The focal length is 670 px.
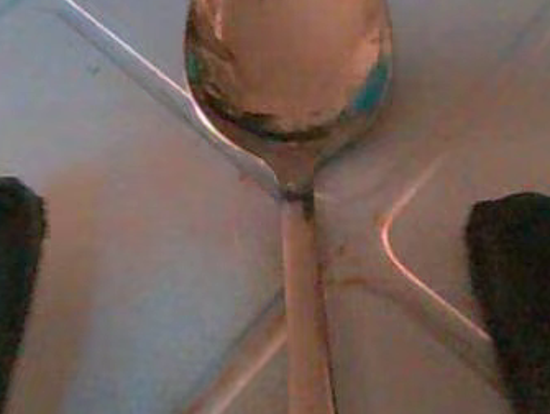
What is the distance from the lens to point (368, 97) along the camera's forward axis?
0.12m

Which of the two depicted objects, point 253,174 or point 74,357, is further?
point 253,174

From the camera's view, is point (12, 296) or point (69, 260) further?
point (69, 260)

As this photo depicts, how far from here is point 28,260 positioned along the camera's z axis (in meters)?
0.09

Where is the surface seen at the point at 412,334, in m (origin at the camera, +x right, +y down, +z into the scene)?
(0.019, 0.018, 0.097)

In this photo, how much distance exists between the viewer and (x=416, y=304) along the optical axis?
0.10 meters

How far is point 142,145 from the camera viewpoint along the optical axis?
12.0 cm

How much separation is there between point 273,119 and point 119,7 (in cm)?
5.9

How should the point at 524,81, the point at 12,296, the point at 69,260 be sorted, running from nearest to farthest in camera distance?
the point at 12,296 < the point at 69,260 < the point at 524,81

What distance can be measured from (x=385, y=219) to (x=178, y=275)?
3.4 centimetres

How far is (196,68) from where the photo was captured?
0.12m

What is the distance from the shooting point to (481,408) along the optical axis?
90mm

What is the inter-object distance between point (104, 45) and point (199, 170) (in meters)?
0.04

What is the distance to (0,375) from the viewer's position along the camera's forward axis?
81 millimetres

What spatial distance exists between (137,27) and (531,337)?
0.332ft

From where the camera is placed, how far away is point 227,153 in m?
0.12

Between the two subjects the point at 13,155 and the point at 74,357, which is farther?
the point at 13,155

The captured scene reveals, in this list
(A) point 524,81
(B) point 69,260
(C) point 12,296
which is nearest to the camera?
(C) point 12,296

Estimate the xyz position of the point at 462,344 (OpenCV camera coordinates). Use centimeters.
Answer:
(2.5, 1.9, 9.6)

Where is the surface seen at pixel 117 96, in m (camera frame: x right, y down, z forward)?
(-0.031, -0.022, 0.130)

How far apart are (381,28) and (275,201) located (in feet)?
0.12

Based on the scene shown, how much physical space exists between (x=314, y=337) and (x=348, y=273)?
12mm

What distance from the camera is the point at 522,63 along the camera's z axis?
0.436 feet
